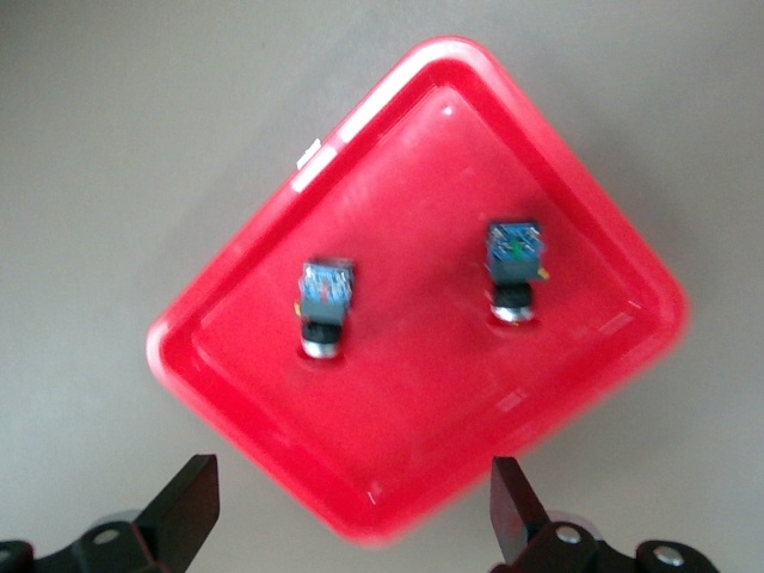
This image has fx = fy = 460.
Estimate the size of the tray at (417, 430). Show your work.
Real size ≈ 32.9 cm
Edges: (268, 473), (579, 161)
Size in the image = √((579 − 268)² + (473 − 161)²) = 441 px
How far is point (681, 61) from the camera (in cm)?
29.1
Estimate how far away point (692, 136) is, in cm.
30.4
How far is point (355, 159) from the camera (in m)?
0.32
